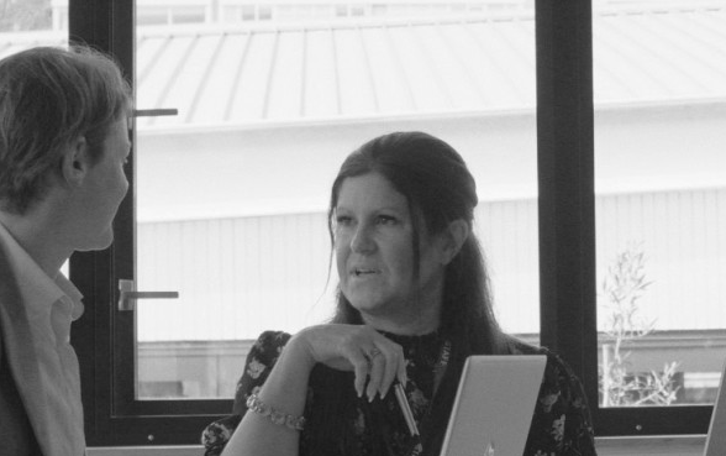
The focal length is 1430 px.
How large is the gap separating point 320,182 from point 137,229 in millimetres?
425

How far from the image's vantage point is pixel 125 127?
1.82 metres

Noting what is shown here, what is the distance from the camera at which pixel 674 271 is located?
3.29 meters

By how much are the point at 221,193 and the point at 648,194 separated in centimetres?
97

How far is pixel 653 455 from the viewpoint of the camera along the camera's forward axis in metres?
3.14

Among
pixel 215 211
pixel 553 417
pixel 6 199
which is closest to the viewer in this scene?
pixel 6 199

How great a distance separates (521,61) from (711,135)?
18.6 inches

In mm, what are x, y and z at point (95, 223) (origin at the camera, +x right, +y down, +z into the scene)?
(-334, -6, 1780)

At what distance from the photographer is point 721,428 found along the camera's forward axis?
1.56 metres

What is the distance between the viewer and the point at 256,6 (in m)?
3.28

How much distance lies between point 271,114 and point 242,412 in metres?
1.27

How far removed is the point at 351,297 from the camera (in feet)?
7.08

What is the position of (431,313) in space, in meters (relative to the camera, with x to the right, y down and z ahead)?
(0.11, 0.13, 2.21)

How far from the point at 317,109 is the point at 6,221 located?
5.27 feet

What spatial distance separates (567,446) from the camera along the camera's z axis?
2.10 m

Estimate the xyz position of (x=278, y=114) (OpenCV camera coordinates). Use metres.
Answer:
(-0.19, -0.26, 3.26)

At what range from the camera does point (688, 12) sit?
3.36 meters

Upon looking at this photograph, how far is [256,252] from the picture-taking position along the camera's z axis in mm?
3227

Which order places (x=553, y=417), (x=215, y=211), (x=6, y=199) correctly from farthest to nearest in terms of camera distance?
(x=215, y=211) → (x=553, y=417) → (x=6, y=199)

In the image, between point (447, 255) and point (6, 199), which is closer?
point (6, 199)

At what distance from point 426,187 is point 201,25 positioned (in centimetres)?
122

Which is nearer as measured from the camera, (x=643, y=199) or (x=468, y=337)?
(x=468, y=337)

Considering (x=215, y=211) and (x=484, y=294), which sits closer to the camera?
(x=484, y=294)
